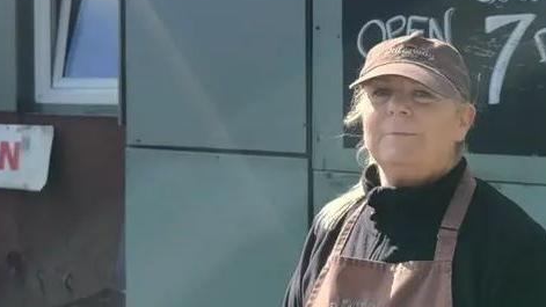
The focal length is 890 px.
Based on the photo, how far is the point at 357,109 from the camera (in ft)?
5.93

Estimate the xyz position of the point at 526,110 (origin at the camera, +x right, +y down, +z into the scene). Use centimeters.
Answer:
(79, -13, 285)

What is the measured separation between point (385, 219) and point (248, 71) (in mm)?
1890

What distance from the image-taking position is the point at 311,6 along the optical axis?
3317mm

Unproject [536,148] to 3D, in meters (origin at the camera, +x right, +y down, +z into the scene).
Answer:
(0.82, -0.01, 2.85)

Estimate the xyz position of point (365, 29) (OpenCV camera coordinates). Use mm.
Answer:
(321, -431, 3172)

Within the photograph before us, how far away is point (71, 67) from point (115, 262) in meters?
1.22

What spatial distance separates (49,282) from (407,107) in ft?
13.6

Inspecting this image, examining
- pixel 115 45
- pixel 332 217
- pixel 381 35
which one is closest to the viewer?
pixel 332 217

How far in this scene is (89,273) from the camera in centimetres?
518

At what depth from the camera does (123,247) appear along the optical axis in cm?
486

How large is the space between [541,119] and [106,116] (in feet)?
9.18

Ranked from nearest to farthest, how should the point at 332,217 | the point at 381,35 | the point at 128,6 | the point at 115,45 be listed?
1. the point at 332,217
2. the point at 381,35
3. the point at 128,6
4. the point at 115,45

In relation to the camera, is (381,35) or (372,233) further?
(381,35)

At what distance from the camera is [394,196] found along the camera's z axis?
1.66m

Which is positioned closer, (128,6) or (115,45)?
(128,6)

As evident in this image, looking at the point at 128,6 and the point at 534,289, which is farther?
the point at 128,6

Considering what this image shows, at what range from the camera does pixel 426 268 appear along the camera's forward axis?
5.12 feet

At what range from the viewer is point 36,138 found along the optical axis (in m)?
5.24

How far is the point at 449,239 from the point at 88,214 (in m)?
3.84

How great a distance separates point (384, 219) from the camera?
5.52ft

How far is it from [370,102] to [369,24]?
1.51 metres

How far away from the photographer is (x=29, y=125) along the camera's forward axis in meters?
5.29
